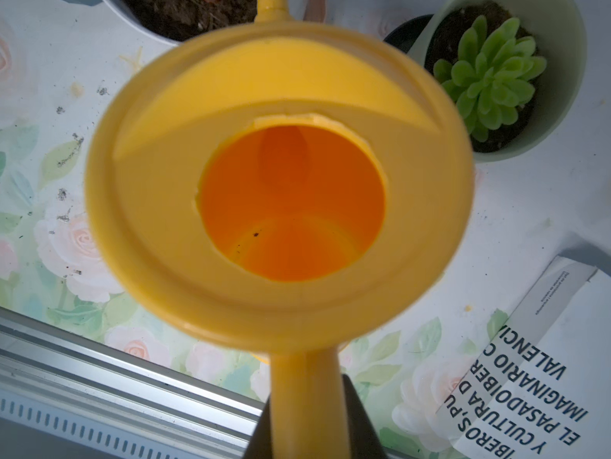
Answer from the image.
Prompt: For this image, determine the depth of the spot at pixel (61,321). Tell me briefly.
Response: It's roughly 300 millimeters from the lens.

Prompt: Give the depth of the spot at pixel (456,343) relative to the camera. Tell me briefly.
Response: 300 millimeters or so.

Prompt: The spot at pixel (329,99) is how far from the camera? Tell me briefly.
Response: Close to 64 millimeters.

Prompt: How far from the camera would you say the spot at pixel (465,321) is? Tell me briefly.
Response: 295 millimeters or so.

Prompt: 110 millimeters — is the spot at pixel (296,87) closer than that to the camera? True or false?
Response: True.

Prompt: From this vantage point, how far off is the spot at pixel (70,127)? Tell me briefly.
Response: Its depth is about 265 millimeters.

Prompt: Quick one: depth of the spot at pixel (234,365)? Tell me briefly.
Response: Around 308 millimeters.

